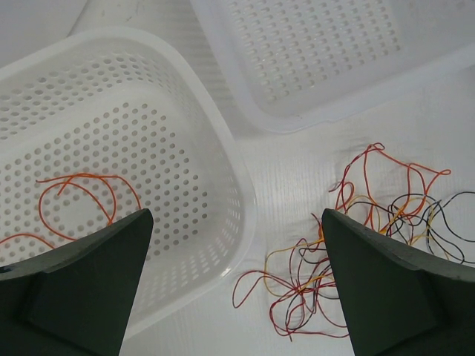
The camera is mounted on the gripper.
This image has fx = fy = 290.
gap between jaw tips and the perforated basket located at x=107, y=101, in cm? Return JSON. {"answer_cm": 24.3}
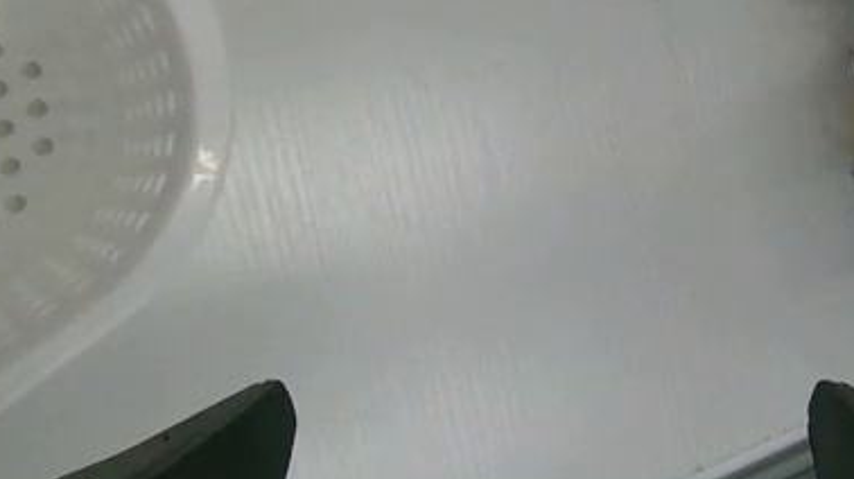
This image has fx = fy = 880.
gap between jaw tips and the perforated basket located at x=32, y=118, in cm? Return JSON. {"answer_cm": 23.6}
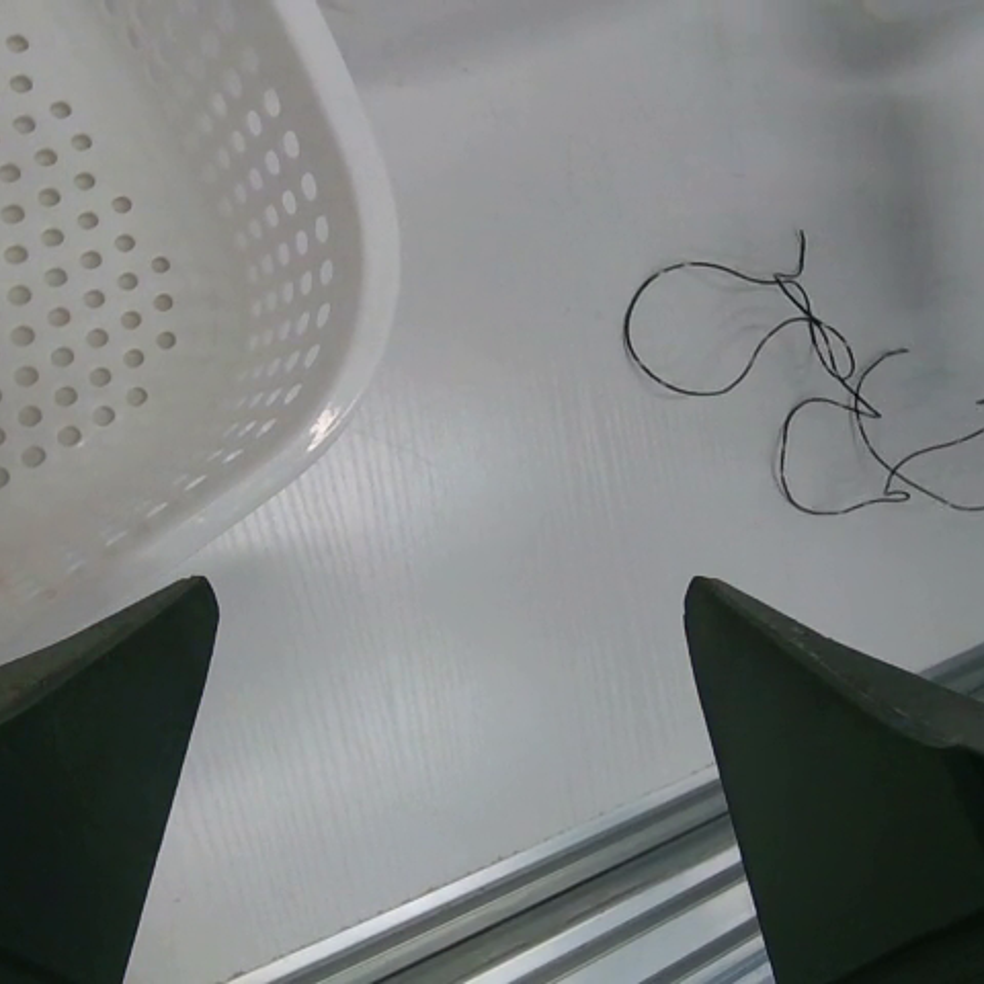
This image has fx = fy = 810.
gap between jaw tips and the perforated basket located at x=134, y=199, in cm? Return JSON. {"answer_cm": 18.7}
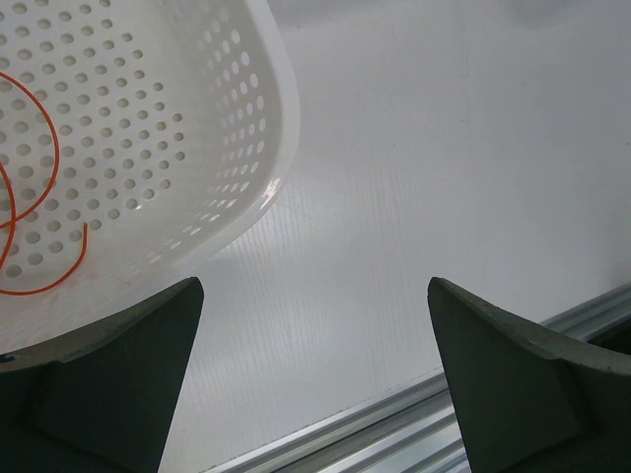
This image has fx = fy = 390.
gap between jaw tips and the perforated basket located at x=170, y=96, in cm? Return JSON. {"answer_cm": 17.4}
